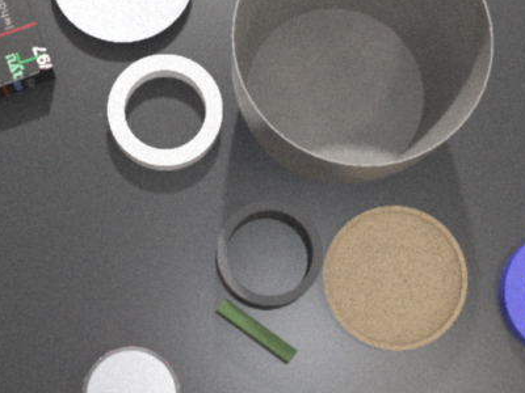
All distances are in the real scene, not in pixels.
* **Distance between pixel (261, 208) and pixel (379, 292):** 0.138m
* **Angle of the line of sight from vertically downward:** 11°
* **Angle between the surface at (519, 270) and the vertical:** 90°
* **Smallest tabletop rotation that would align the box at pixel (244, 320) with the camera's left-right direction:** 36°
